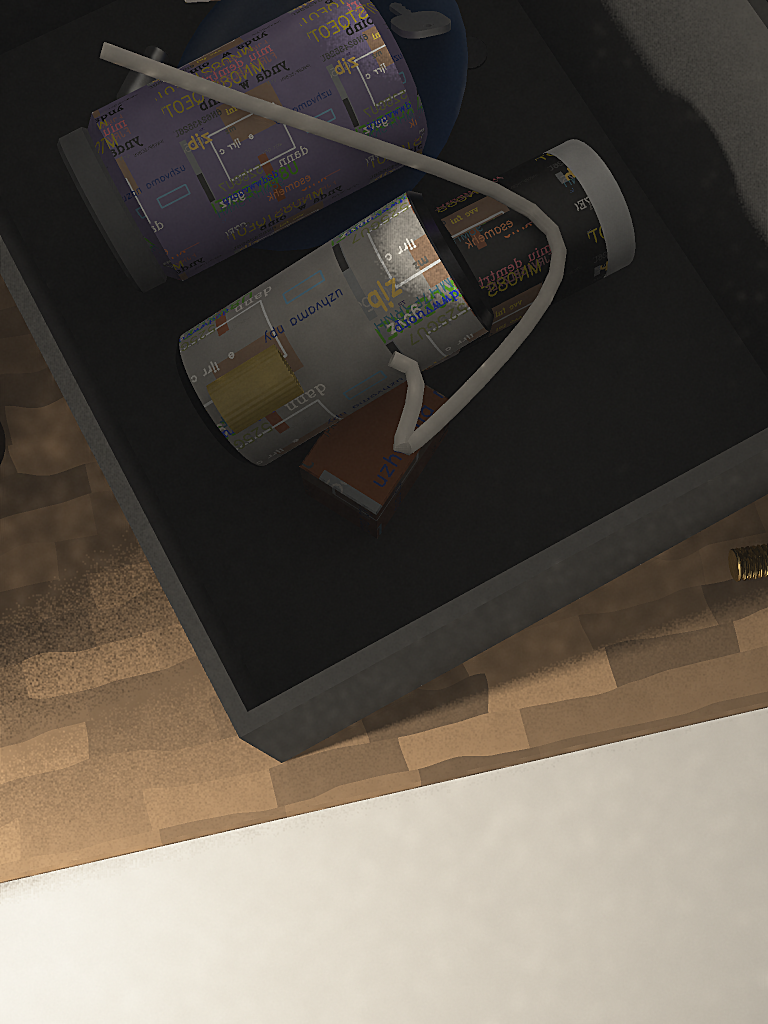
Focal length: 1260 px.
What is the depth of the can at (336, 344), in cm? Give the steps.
Real size ≈ 6.4 cm
Opposite edges: (289, 266), (370, 401)
Size in pixels = sqrt((370 - 289)^2 + (401 - 266)^2) = 157 px
Distance = focal length * real size / size in pixels = 1260 * 6.4 / 157 = 51.4 cm
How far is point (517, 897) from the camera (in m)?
1.227
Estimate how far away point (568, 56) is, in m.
0.644
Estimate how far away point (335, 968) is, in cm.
121.2
